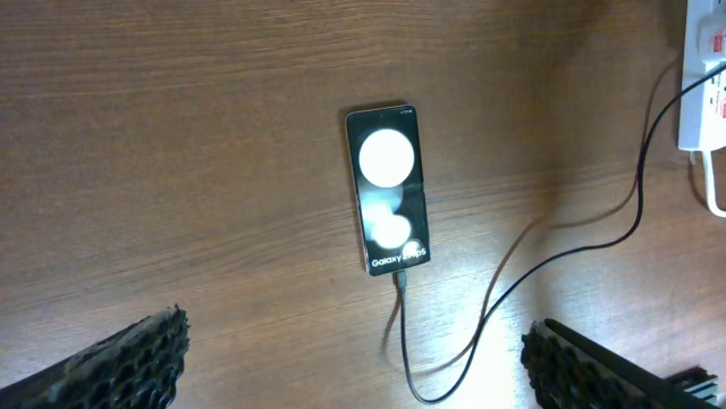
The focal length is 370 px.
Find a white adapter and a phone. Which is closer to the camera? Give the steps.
White adapter: pixel (701, 131), depth ~ 43.6 cm
Phone: pixel (381, 130), depth ~ 35.3 cm
Compare the depths: 35.3 < 43.6
Closer to the camera: phone
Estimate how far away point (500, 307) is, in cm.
43.4
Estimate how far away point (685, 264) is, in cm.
50.6
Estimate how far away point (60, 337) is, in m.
0.318
